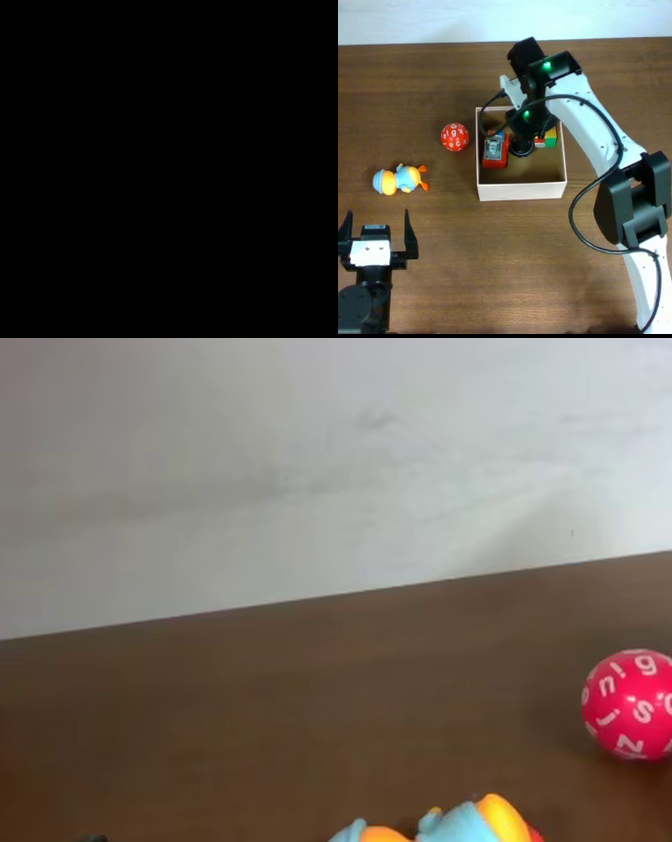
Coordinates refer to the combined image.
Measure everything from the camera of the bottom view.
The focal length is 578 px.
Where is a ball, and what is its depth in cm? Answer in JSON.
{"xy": [640, 704], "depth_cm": 31.7}
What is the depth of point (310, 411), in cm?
55.1
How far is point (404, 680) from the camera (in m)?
0.463
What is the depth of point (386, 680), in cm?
46.7
